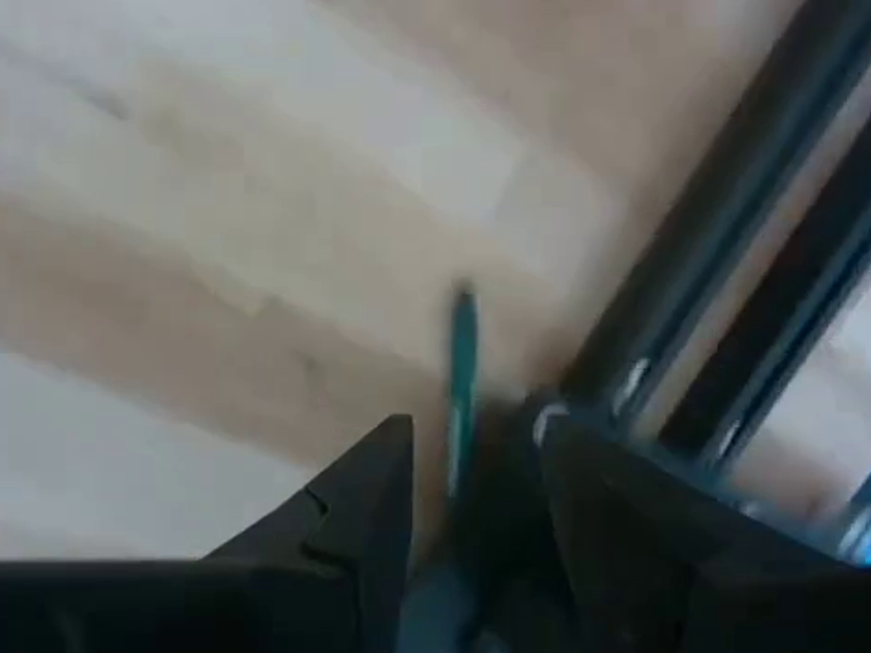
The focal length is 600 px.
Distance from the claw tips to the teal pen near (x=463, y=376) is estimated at 8.5 centimetres.
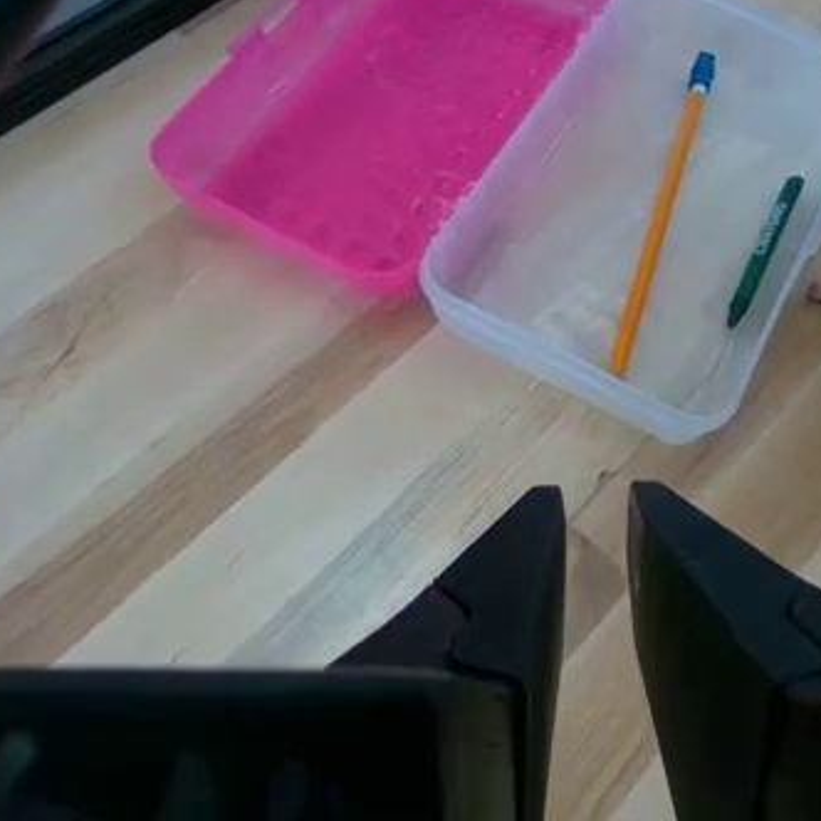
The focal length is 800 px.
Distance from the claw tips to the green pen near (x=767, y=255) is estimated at 27.4 centimetres.
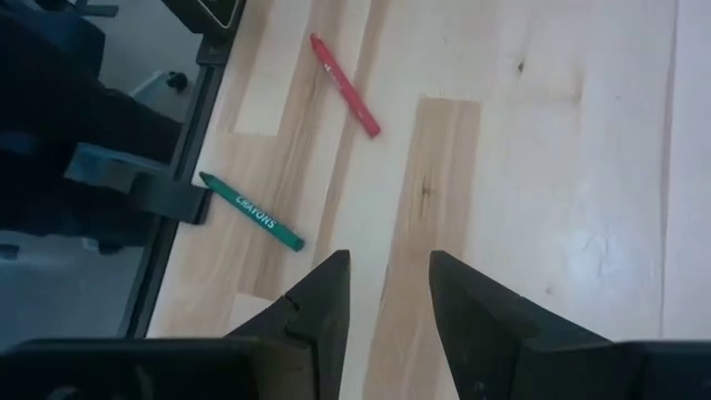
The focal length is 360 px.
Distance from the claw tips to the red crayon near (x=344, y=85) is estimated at 15.4 centimetres.
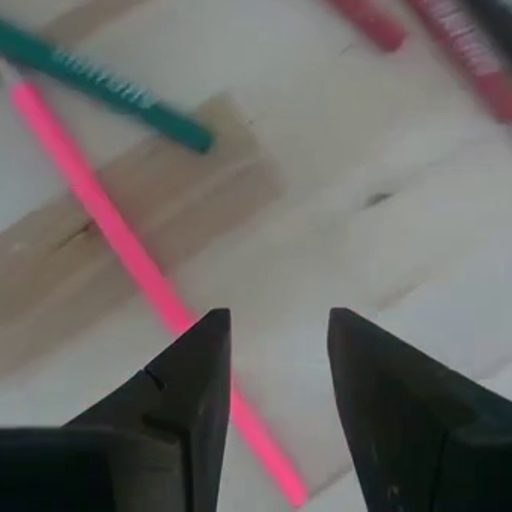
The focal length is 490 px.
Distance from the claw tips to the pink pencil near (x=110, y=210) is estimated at 7.0 centimetres.
